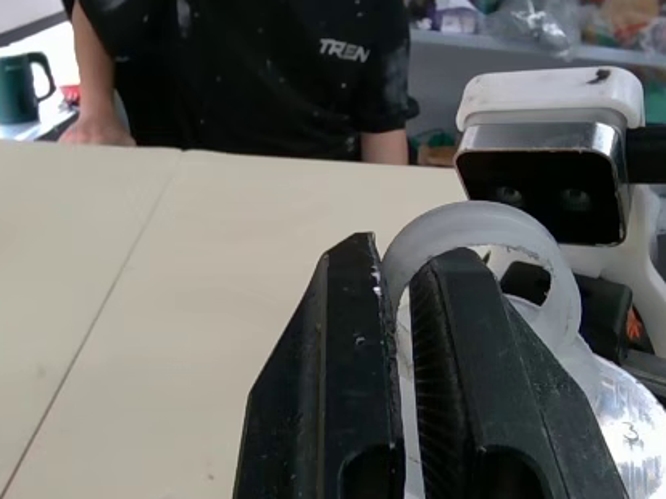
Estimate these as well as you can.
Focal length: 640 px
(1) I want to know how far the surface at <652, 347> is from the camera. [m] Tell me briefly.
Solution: The surface at <652, 347> sits 0.216 m from the camera.
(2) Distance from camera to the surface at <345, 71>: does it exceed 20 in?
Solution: Yes
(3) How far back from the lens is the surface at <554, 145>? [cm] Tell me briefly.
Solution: From the viewpoint of this photo, the surface at <554, 145> is 15.8 cm away.
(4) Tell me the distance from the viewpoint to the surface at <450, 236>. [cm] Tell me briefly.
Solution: The depth of the surface at <450, 236> is 9.0 cm.
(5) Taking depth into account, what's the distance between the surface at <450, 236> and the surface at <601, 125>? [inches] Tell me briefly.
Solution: Measured in 3D, the distance from the surface at <450, 236> to the surface at <601, 125> is 3.5 in.
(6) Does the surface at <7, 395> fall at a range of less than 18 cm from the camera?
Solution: No
